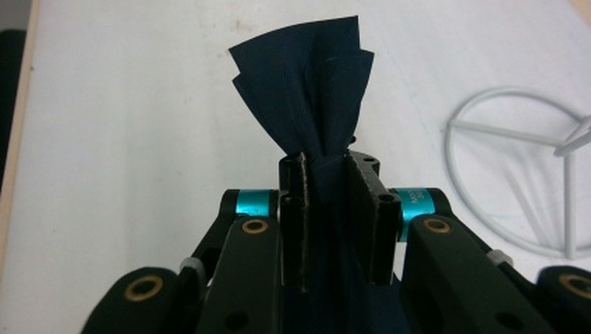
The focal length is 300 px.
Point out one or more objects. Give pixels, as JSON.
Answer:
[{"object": "dark navy fabric bow tie", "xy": [307, 98]}]

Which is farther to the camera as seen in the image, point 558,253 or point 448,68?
point 448,68

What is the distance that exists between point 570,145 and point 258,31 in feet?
0.817

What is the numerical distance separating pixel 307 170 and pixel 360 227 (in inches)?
0.98

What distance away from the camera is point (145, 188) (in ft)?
0.687

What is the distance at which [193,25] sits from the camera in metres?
0.272

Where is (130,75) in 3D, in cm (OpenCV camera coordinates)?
(-13.6, -7.5, 24.8)

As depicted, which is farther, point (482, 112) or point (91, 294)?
point (482, 112)

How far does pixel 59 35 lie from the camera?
263 mm

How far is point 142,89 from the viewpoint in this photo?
24.3cm

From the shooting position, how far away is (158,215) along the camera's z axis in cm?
20.2

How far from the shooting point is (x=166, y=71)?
0.822ft

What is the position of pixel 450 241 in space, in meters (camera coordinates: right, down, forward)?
(0.032, 0.016, 0.063)

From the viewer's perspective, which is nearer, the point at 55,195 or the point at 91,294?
the point at 91,294

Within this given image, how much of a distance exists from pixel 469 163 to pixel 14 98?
35.5 cm

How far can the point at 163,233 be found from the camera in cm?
19.8

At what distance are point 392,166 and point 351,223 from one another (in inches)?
5.53

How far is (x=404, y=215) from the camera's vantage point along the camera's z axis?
7.9 centimetres
